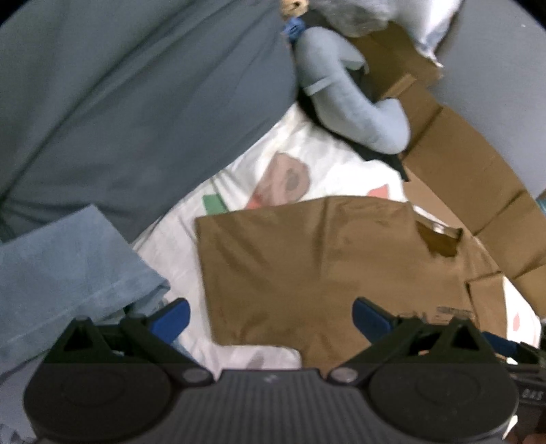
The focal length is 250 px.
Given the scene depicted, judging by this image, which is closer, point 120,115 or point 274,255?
point 120,115

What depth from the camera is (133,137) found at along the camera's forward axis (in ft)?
0.722

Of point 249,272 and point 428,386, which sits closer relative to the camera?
point 428,386

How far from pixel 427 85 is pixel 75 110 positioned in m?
0.647

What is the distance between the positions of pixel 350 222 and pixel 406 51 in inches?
17.16

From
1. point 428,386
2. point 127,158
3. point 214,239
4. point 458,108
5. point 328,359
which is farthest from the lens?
point 458,108

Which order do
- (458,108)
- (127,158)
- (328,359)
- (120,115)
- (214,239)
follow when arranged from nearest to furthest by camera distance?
1. (120,115)
2. (127,158)
3. (328,359)
4. (214,239)
5. (458,108)

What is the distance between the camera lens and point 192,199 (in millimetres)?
369

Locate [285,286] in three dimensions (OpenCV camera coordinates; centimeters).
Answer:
(2.0, 6.5, 32.6)

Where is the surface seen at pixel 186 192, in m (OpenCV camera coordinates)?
(-0.124, -0.065, 0.350)

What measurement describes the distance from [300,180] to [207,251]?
0.180 m

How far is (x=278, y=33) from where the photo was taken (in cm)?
29.3

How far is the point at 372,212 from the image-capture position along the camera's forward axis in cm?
39.1

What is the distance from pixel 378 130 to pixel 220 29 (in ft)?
1.016

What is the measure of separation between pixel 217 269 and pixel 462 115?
0.651 m

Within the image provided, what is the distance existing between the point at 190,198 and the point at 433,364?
14.58 inches

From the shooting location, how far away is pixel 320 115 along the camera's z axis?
1.327ft

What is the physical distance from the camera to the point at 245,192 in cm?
38.5

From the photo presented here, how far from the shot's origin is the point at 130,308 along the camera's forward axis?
0.223 m

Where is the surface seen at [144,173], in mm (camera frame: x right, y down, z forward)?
(-147, -74, 260)

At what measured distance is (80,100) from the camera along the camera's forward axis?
0.145 meters

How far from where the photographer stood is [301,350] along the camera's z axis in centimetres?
29.0

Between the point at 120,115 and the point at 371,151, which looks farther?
the point at 371,151
